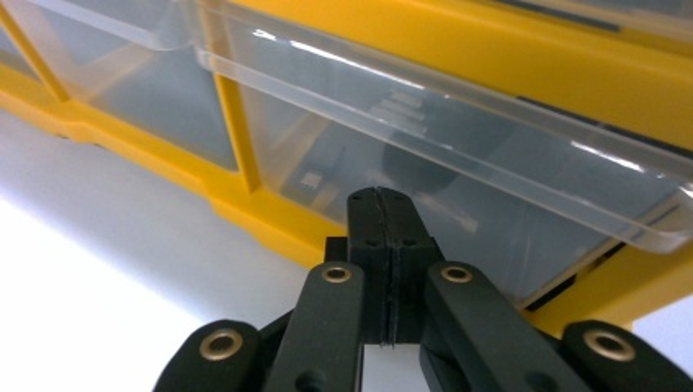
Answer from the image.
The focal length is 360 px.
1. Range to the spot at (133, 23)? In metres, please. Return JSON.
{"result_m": 0.098}
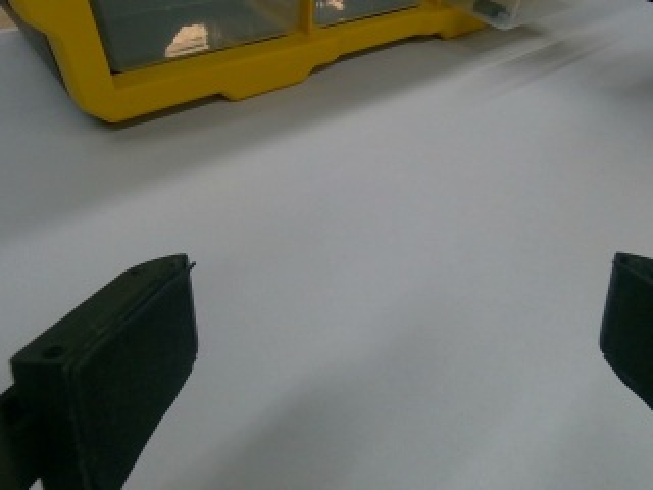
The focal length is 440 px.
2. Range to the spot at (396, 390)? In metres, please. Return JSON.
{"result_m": 0.146}
